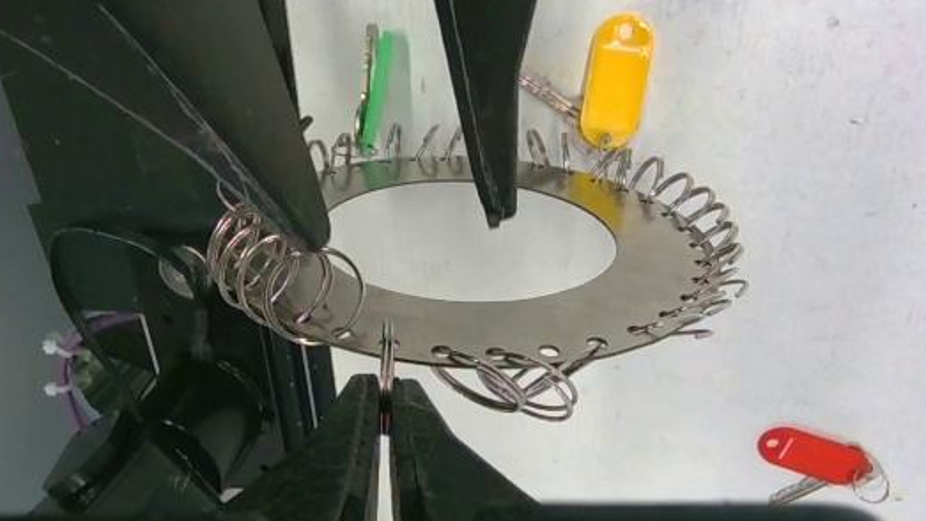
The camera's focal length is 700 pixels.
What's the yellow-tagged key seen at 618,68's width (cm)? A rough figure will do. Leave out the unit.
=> 2
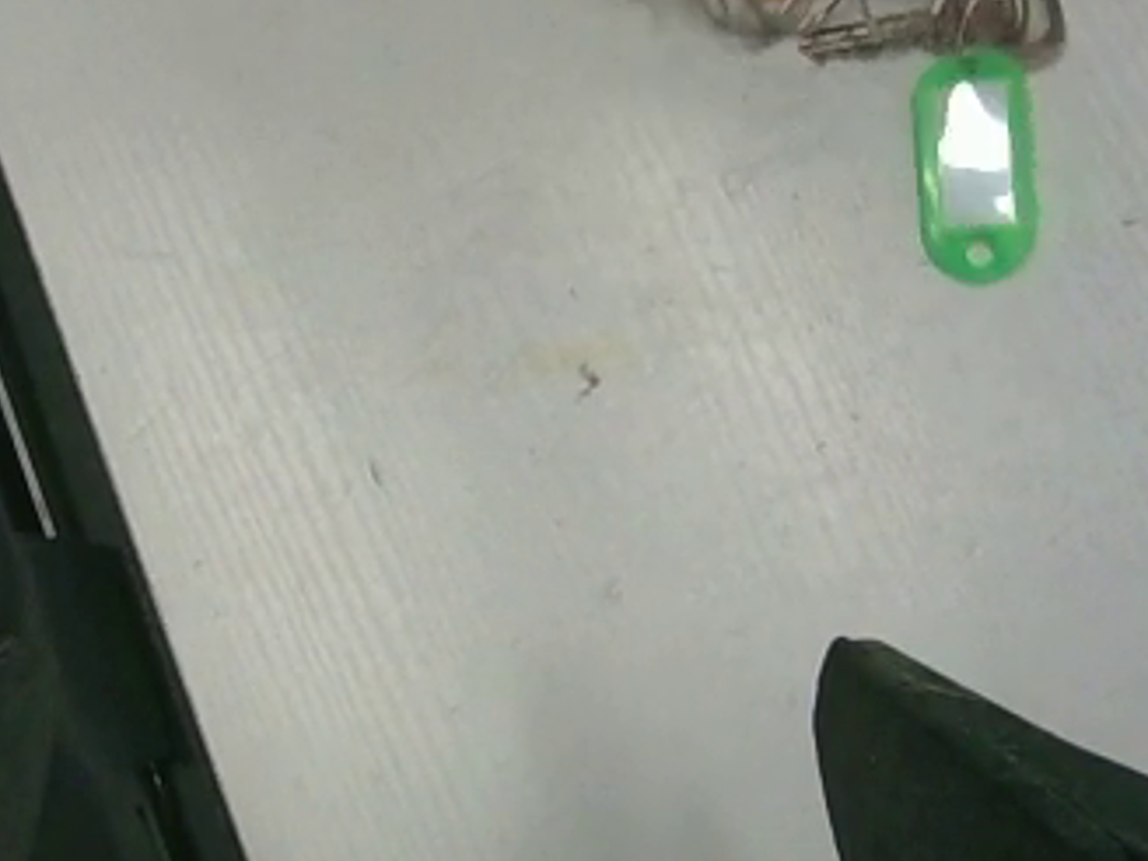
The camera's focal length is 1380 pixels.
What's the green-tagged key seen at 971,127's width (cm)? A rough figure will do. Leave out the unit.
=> 2
